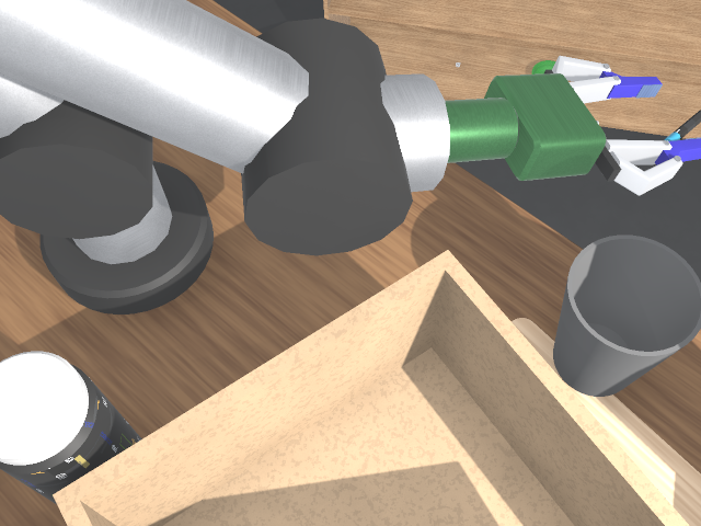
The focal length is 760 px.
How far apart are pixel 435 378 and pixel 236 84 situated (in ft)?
0.865

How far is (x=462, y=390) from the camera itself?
544mm

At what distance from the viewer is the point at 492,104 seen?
486 mm

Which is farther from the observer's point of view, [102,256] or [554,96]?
[102,256]

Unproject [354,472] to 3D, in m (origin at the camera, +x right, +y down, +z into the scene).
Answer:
(0.003, 0.143, 0.516)

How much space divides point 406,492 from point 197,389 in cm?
16.8

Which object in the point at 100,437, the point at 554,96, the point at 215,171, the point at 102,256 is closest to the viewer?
the point at 100,437

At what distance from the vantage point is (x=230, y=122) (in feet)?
1.314

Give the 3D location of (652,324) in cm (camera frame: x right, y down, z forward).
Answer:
(21.1, 4.3, 52.2)

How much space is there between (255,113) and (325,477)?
25.4cm

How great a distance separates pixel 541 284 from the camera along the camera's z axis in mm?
590

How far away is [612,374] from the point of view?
48.7 cm

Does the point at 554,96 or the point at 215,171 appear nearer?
the point at 554,96

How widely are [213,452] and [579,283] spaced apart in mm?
265

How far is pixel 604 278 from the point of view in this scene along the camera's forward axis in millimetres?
522

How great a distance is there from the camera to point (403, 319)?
0.482m

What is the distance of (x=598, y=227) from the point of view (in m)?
1.478

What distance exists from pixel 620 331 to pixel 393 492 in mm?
207

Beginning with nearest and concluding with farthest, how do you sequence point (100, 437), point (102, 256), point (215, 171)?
1. point (100, 437)
2. point (102, 256)
3. point (215, 171)

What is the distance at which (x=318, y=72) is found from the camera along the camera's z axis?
0.424 meters

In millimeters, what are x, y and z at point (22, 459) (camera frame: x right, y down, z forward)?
(-163, 98, 381)

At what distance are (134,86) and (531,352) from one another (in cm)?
25.8
